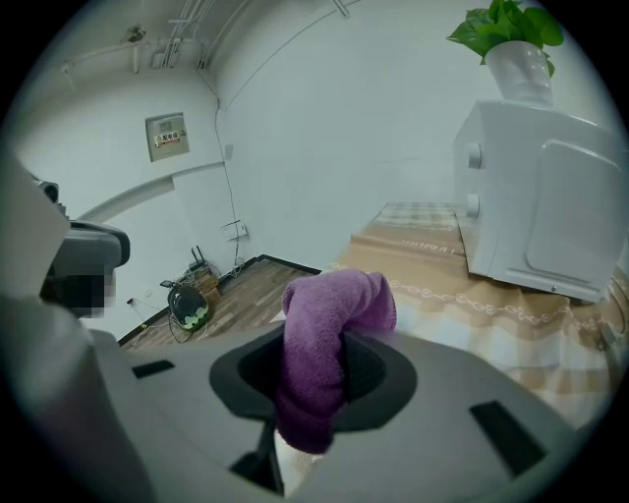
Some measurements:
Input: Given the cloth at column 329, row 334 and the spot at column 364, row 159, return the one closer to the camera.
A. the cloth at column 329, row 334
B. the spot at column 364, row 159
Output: A.
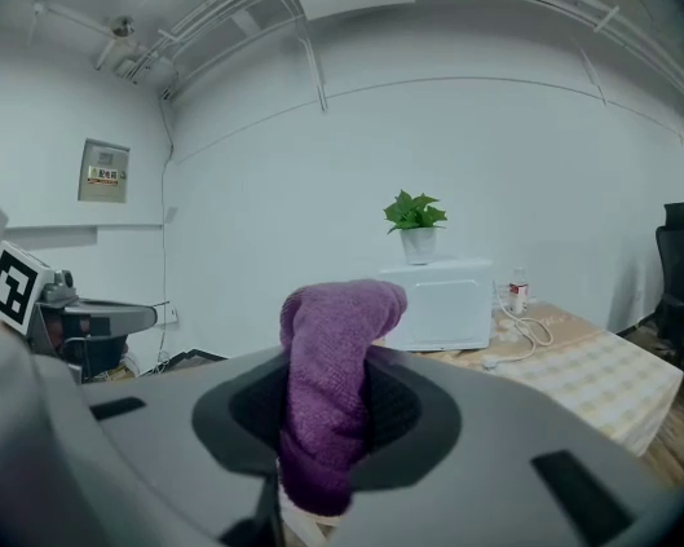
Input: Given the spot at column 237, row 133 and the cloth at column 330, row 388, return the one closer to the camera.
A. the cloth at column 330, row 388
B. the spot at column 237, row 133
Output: A.
